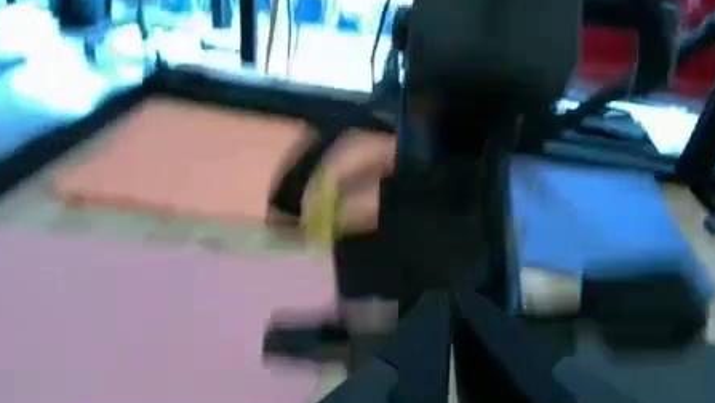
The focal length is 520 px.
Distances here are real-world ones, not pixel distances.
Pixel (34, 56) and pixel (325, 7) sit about 161 centimetres from each other.
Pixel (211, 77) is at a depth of 76 centimetres.
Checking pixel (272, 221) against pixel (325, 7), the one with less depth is pixel (272, 221).
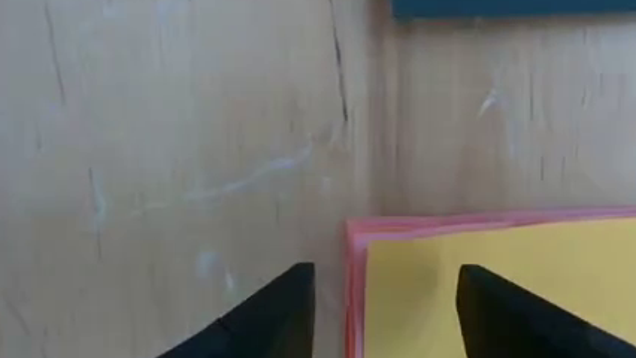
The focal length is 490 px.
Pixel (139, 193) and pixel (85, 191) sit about 1 centimetre from each other.
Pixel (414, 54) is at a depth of 12 centimetres.
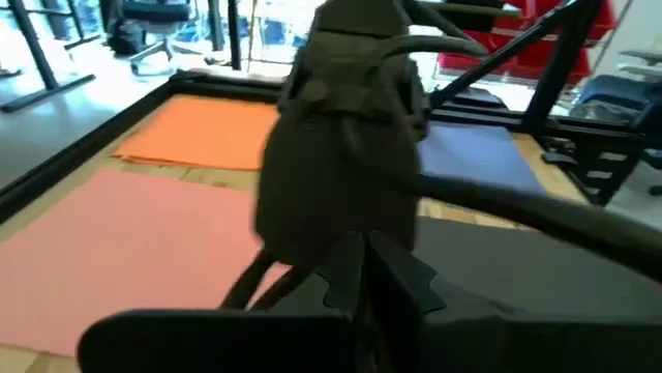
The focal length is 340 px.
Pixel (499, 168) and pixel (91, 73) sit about 330 centimetres from each other.
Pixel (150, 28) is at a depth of 279 centimetres.
